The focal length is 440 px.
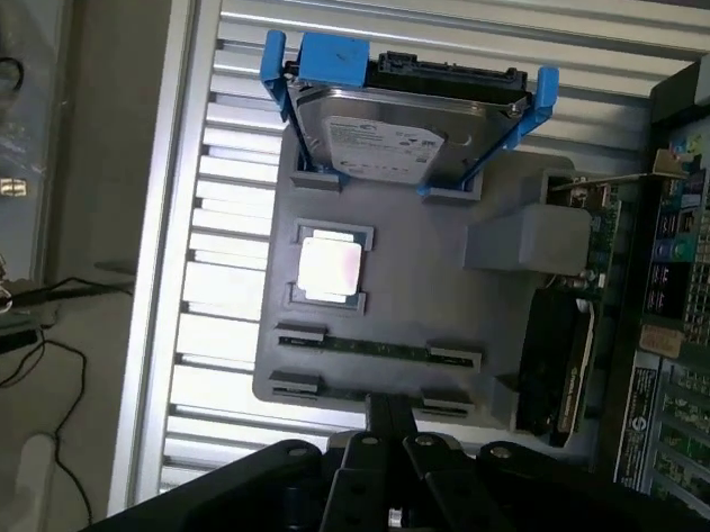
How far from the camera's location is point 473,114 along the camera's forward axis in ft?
0.597

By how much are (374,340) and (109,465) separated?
122.4 cm

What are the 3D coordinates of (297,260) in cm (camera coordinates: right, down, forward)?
(-4.2, -0.4, 32.5)

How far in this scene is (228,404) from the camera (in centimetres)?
33.7

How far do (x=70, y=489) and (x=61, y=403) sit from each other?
0.244 meters

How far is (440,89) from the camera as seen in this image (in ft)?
0.583

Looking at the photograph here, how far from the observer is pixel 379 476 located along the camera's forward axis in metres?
0.088

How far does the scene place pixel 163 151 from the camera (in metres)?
0.334

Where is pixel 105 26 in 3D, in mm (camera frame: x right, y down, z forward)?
(-667, -640, 1175)

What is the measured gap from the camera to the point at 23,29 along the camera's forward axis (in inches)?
41.96

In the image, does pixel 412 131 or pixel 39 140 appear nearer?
pixel 412 131

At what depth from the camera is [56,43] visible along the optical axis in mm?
1062

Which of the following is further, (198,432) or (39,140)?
(39,140)

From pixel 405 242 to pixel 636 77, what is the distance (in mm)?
217

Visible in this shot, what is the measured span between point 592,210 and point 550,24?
0.168m

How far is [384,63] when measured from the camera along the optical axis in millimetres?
178

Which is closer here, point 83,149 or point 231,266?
point 231,266
